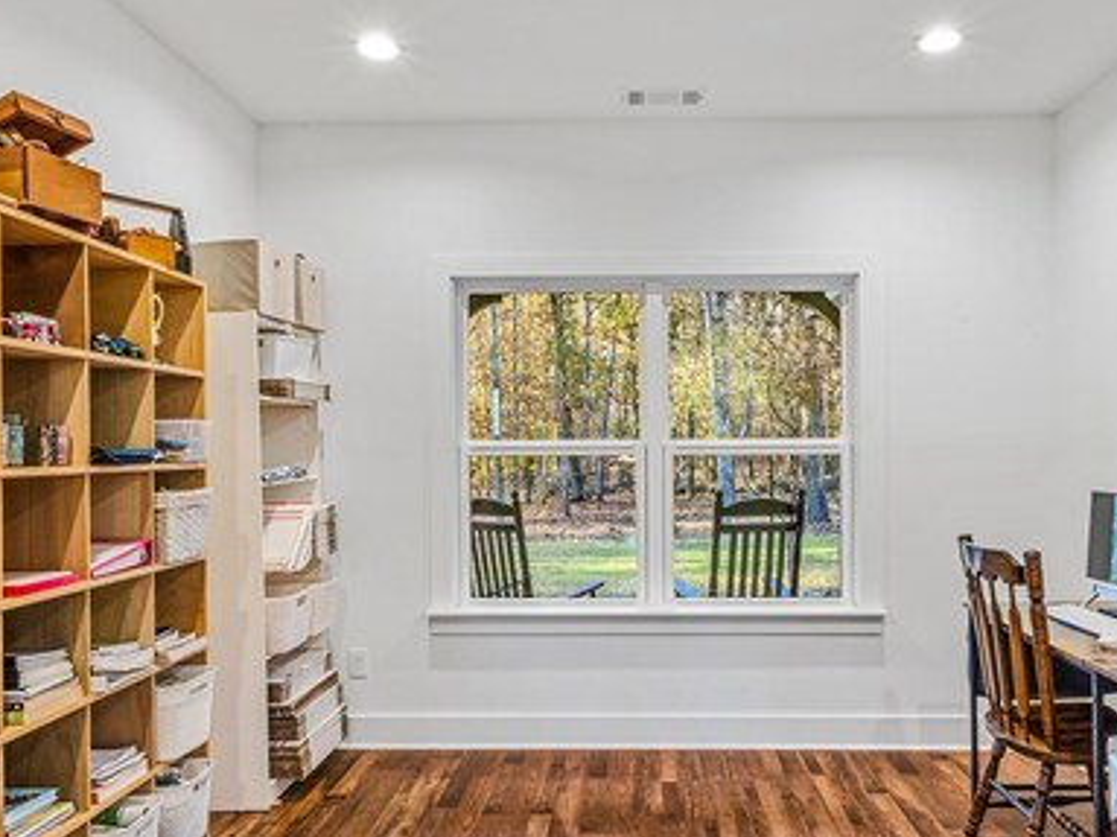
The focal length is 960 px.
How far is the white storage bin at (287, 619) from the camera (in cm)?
365.1
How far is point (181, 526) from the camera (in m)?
2.891
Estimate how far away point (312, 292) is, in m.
4.012
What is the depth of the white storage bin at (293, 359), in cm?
367.3
